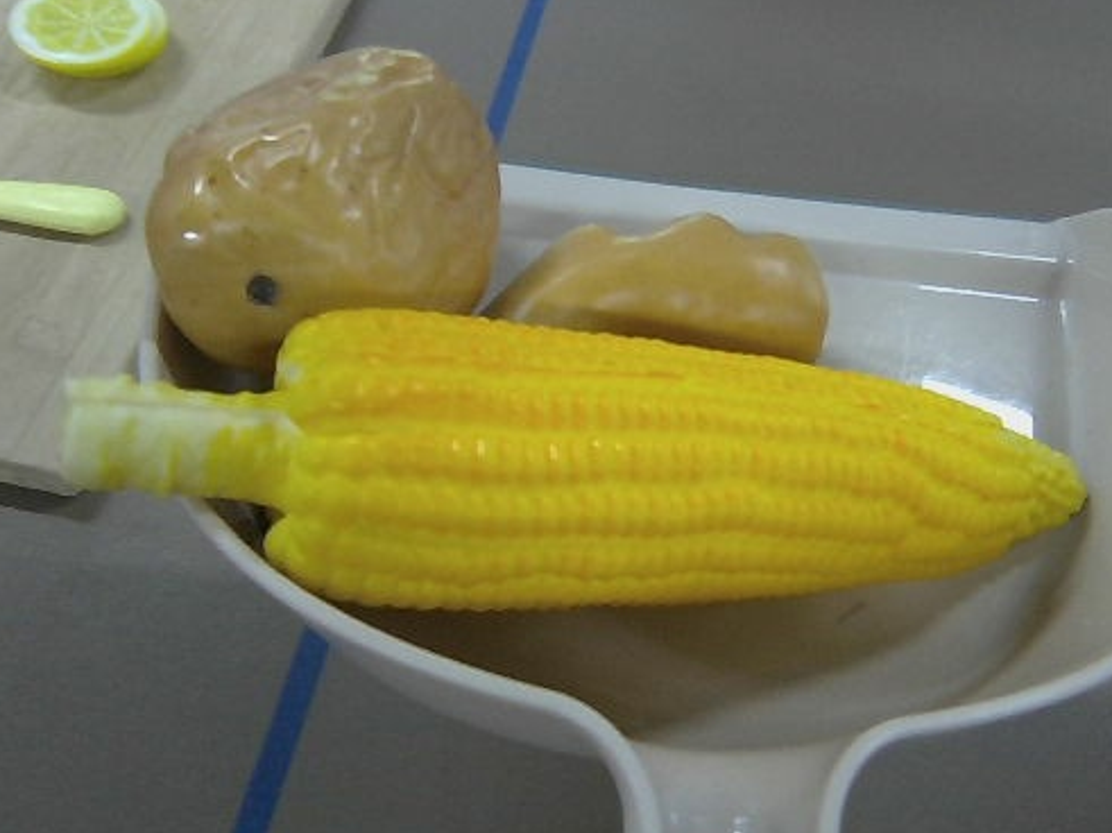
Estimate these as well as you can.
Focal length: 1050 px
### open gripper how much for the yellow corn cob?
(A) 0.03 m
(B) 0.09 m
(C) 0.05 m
(C) 0.05 m

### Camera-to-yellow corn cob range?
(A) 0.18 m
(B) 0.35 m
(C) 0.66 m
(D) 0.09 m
(A) 0.18 m

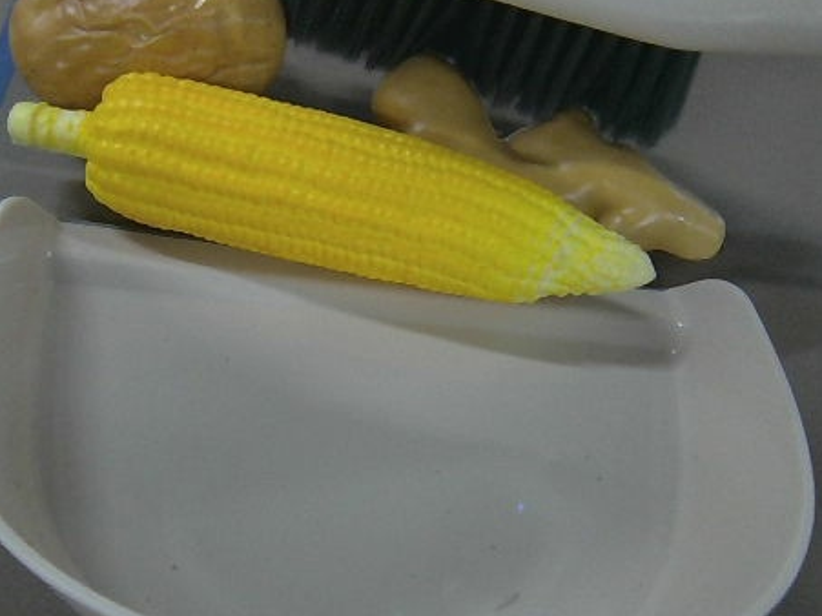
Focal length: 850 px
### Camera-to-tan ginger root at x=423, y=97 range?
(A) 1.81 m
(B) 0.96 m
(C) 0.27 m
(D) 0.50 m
(C) 0.27 m

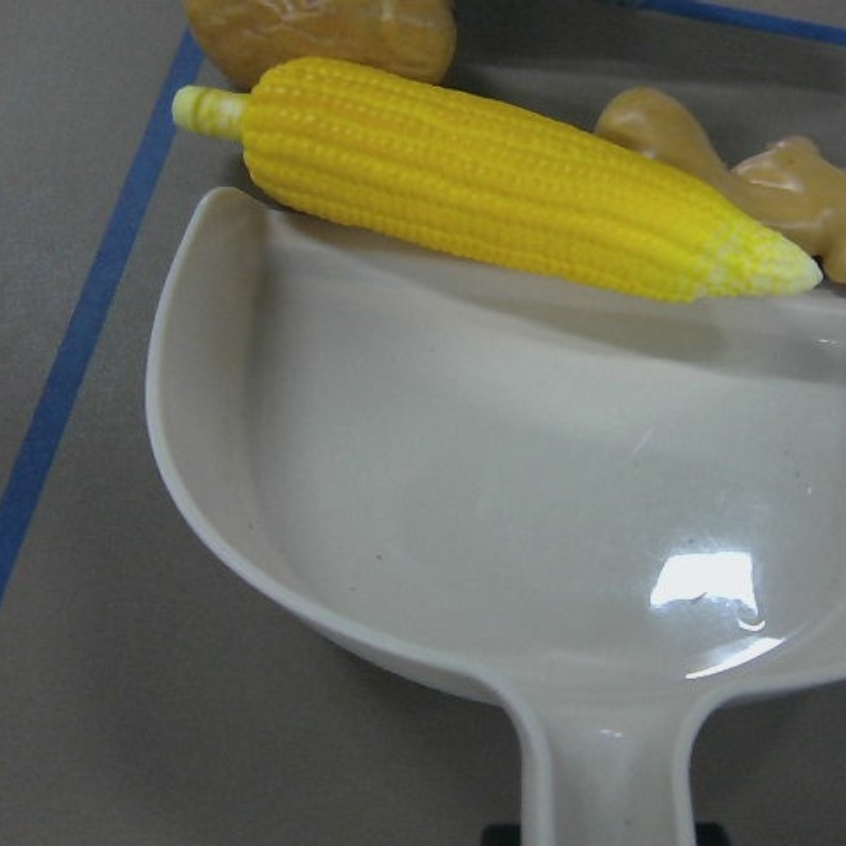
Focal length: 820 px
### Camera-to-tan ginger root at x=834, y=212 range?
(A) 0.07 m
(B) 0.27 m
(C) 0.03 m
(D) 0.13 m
(B) 0.27 m

